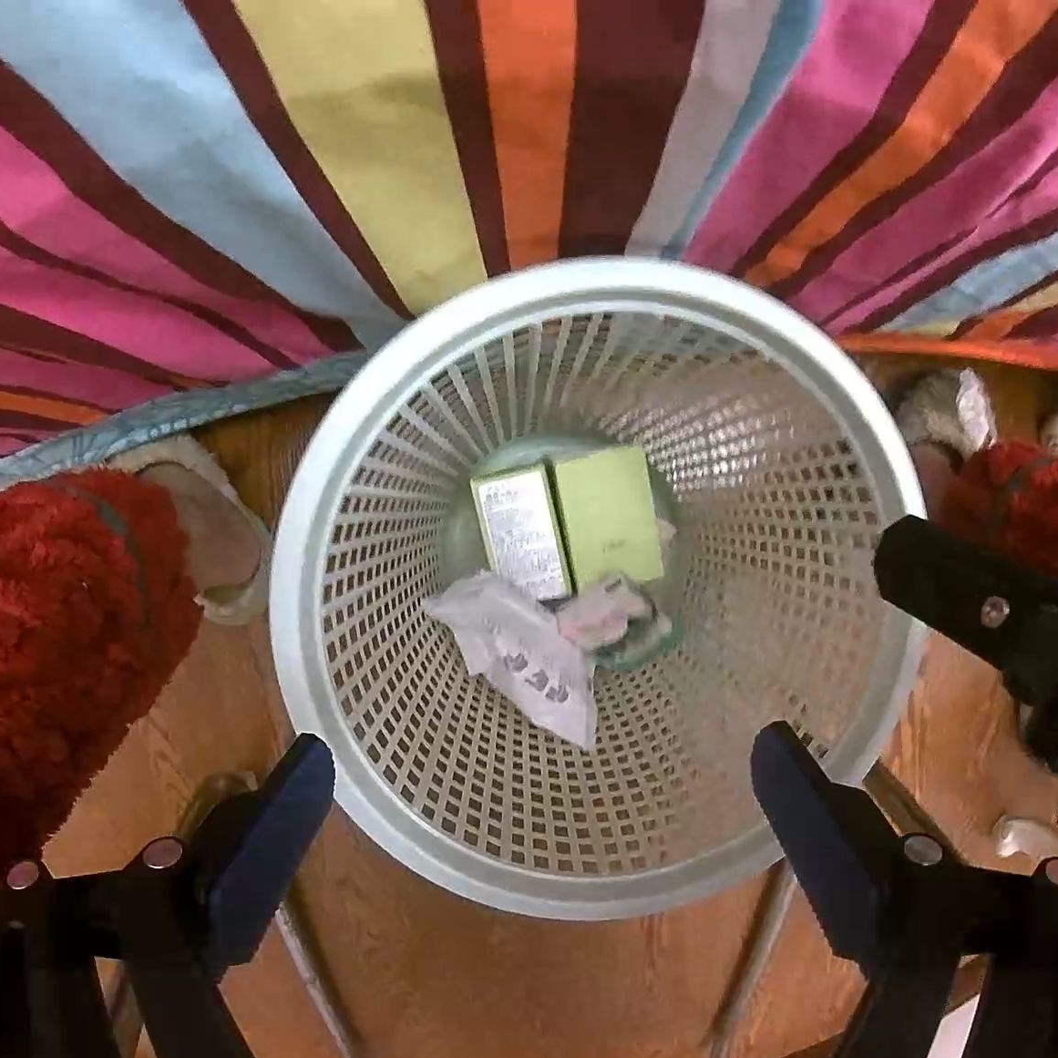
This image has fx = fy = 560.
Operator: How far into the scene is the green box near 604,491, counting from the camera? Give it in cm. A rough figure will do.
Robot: 33 cm
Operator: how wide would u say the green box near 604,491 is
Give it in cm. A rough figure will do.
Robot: 6 cm
